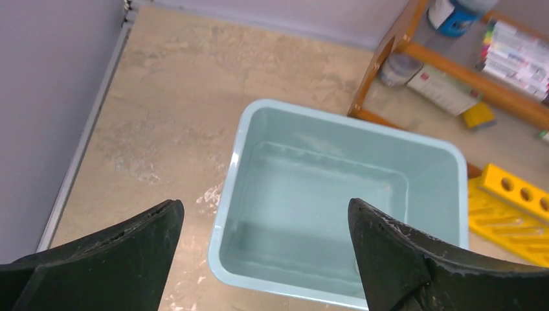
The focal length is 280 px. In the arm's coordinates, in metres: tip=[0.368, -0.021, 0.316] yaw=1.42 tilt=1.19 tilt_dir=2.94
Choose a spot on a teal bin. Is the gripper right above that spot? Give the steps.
Teal bin: at (315, 158)
Going straight down, the gripper lands at: (245, 240)
Gap right in the picture ≈ 0.107 m
Gap up in the picture ≈ 0.128 m
Picture right, in the arm's axes = (cos(yaw), sin(yaw)) = (cos(1.42), sin(1.42)) = (0.150, 0.989)
Picture up, in the arm's axes = (-sin(yaw), cos(yaw)) = (-0.989, 0.150)
Move = gap right × picture right + gap up × picture up = 0.107 × (0.150, 0.989) + 0.128 × (-0.989, 0.150) = (-0.111, 0.125) m
New position = tip + move = (0.368, -0.021) + (-0.111, 0.125) = (0.257, 0.104) m
Distance to move = √((-0.111)² + 0.125²) = 0.167 m
Lined up (within 0.02 m)? 0.167 ≥ 0.02, so no
